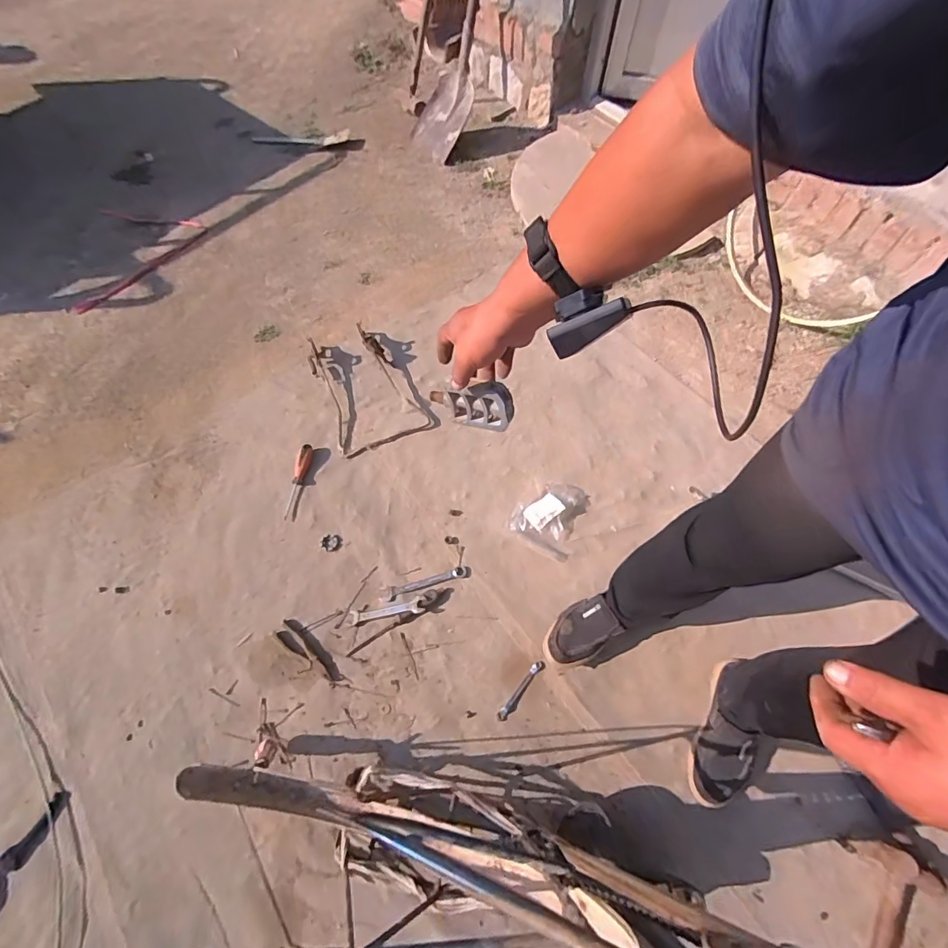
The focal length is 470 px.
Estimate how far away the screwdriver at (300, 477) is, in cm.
118.0
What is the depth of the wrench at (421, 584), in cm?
106.8
